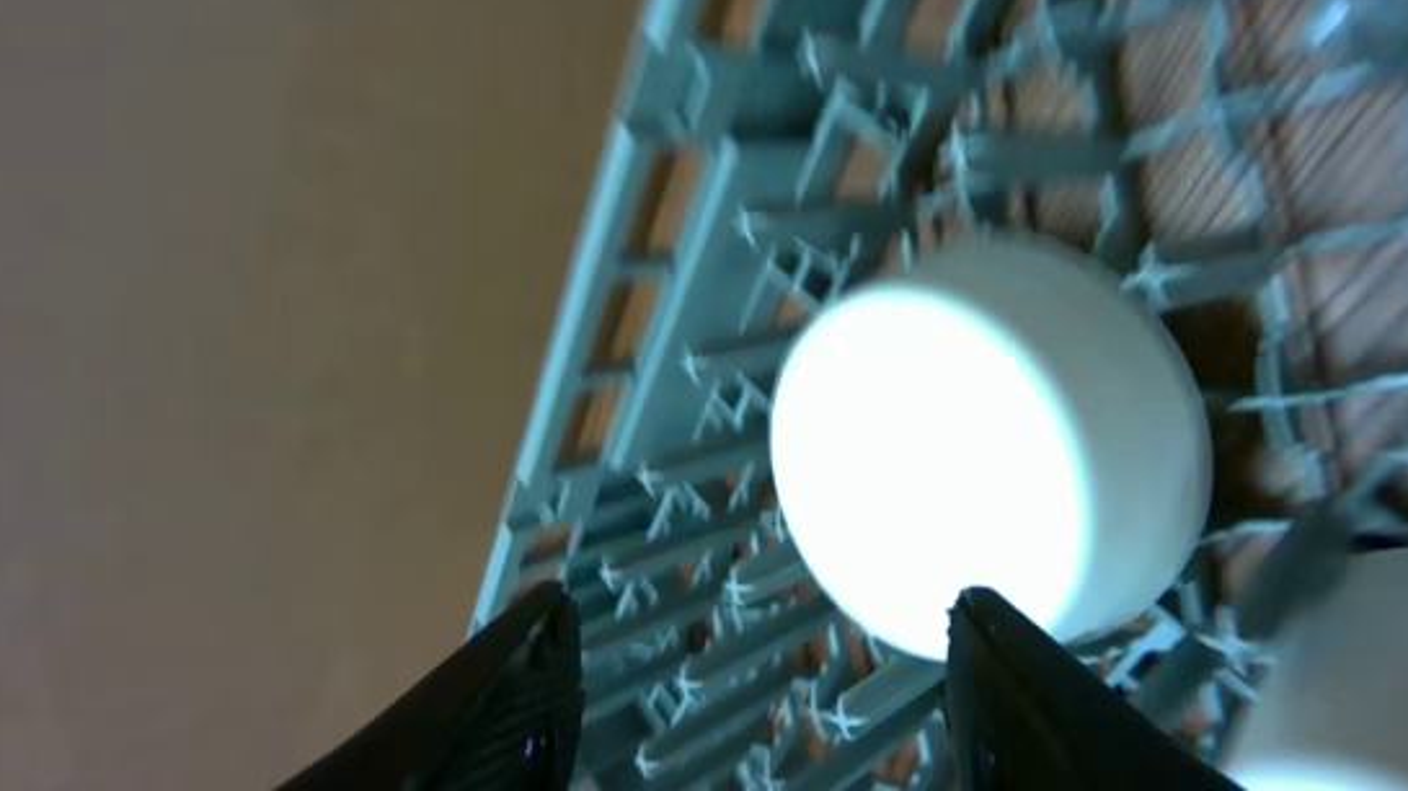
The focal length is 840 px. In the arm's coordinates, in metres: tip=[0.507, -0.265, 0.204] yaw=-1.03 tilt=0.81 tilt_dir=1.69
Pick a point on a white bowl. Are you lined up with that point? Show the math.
White bowl: pixel (993, 430)
Where the gripper would land if lowered straight down: (1173, 419)
Offset right in the image ≈ -0.026 m
Offset up in the image ≈ 0.000 m
Image right, in the arm's axes = (cos(yaw), sin(yaw)) = (cos(-1.03), sin(-1.03)) = (0.515, -0.857)
Image up, in the arm's axes = (-sin(yaw), cos(yaw)) = (0.857, 0.515)
Move = offset right × image right + offset up × image up = -0.026 × (0.515, -0.857) + 0.000 × (0.857, 0.515) = (-0.013, 0.022) m
Goal = tip + move = (0.507, -0.265) + (-0.013, 0.022) = (0.494, -0.243) m
Distance to move = √((-0.013)² + 0.022²) = 0.026 m
Lined up (within 0.02 m)? 0.026 ≥ 0.02, so no
